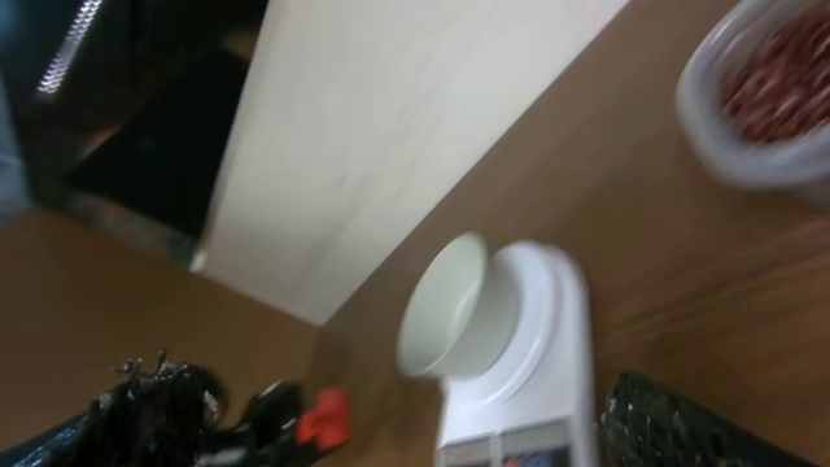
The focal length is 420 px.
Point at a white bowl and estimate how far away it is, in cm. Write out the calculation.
Pixel: (468, 336)
Endpoints: (431, 375), (488, 262)
Size in pixels = √((488 − 431)² + (375 − 262)²) = 127 px
Actual size ≈ 9.2 cm
Depth = focal length × actual size / size in pixels = 420 × 9.2 / 127 = 30.4 cm
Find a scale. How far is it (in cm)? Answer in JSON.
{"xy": [494, 330], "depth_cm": 29.7}
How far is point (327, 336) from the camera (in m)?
1.044
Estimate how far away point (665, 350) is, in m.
0.241
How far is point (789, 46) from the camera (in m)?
0.195
